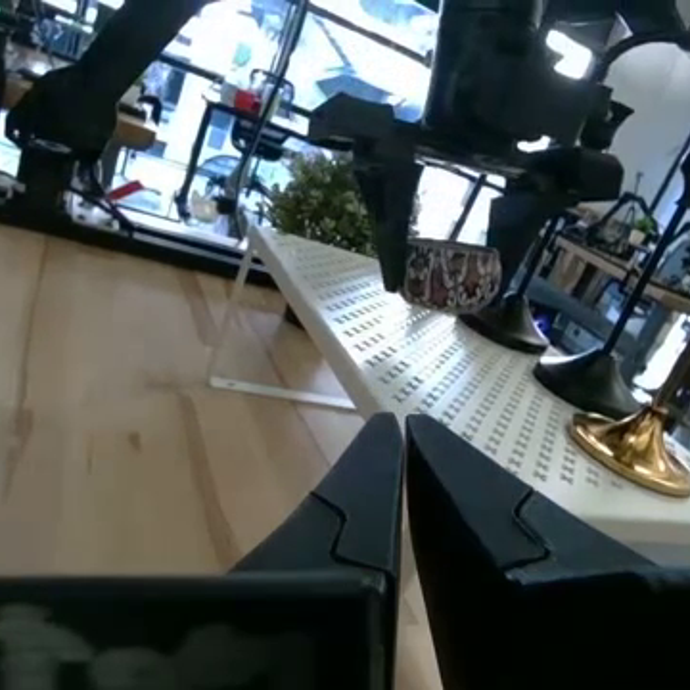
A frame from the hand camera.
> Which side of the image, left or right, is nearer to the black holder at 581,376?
right
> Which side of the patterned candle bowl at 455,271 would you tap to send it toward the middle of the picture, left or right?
right
